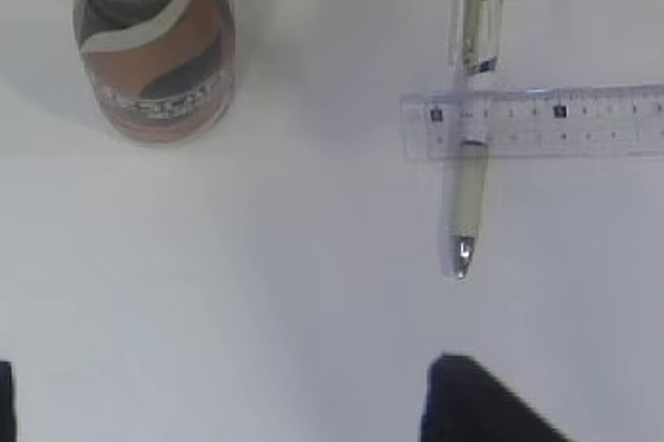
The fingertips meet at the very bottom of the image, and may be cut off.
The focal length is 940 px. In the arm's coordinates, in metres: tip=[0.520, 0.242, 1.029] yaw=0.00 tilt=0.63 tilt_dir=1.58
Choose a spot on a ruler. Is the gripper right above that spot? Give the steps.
Ruler: pixel (651, 117)
Where the gripper would land: (214, 430)
Offset right in the picture ≈ 0.180 m
Offset up in the picture ≈ 0.127 m
Picture right, in the arm's axes = (cos(yaw), sin(yaw)) = (cos(0.00), sin(0.00)) = (1.000, 0.000)
Picture up, in the arm's axes = (-sin(yaw), cos(yaw)) = (0.000, 1.000)
Move = offset right * picture right + offset up * picture up = 0.180 * (1.000, 0.000) + 0.127 * (0.000, 1.000) = (0.180, 0.127) m
Goal = tip + move = (0.520, 0.242) + (0.180, 0.127) = (0.700, 0.369) m
Length of the move = sqrt(0.180^2 + 0.127^2) = 0.220 m
Lined up (within 0.02 m)? 0.220 >= 0.02, so no
